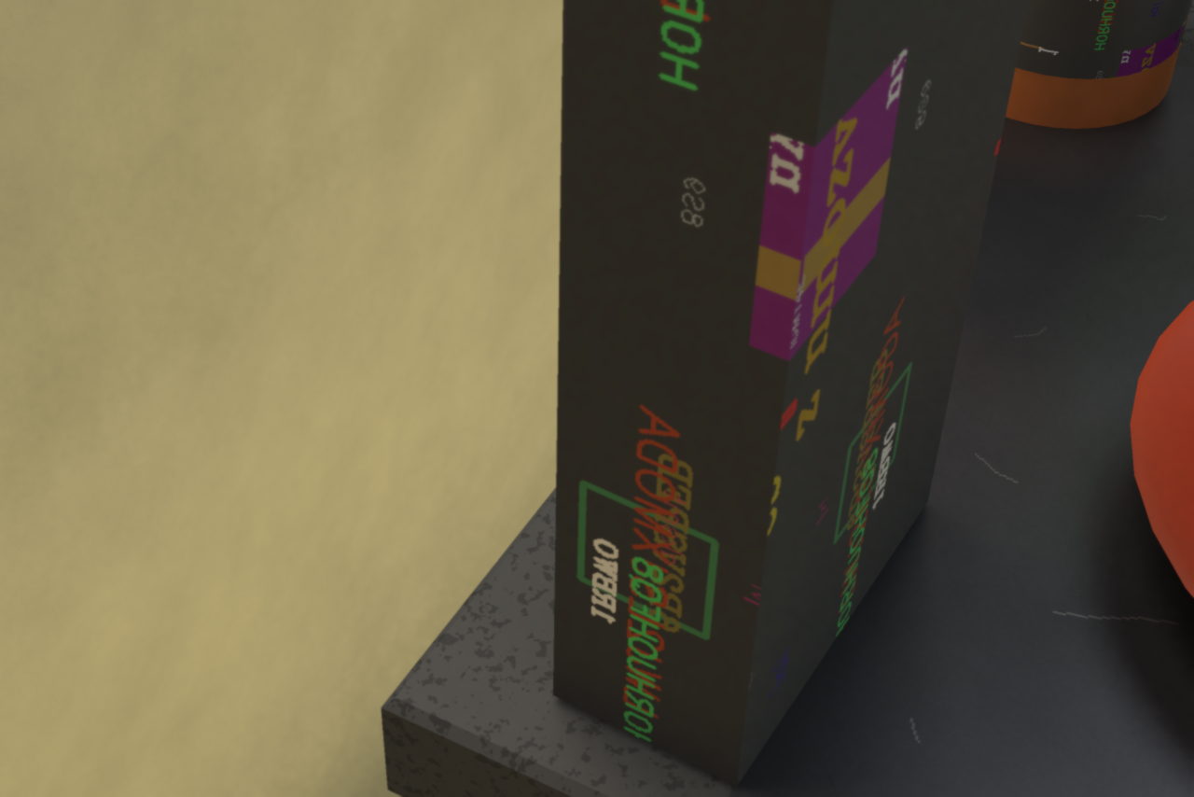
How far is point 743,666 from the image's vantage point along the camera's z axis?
31.6 cm

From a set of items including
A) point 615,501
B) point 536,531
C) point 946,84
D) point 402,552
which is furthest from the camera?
point 402,552

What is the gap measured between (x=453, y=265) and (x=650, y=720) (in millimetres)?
625

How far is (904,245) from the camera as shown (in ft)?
0.986

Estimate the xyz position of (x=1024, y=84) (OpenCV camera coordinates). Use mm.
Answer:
(108, -80, 486)

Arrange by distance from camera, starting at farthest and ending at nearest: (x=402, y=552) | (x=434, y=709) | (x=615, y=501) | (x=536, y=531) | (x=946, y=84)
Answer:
(x=402, y=552)
(x=536, y=531)
(x=434, y=709)
(x=615, y=501)
(x=946, y=84)

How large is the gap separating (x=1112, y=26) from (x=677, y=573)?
0.755 feet

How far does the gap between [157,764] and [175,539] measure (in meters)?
0.118

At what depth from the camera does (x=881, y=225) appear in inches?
11.21

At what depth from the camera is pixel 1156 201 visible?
0.469m

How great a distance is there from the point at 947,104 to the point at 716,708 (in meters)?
0.109

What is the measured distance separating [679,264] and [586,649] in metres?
0.093

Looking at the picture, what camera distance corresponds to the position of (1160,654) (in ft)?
1.190

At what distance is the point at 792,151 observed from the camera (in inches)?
9.73

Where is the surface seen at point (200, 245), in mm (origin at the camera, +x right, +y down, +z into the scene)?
(-153, -59, 739)

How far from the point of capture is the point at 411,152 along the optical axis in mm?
867

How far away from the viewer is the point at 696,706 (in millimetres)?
329

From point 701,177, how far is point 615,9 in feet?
0.084

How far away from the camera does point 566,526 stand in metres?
0.319

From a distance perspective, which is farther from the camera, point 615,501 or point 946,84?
point 615,501

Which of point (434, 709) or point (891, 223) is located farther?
point (434, 709)

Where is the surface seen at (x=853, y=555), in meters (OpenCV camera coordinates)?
(0.047, 0.029, 0.350)

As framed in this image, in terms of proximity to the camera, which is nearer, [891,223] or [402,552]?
[891,223]
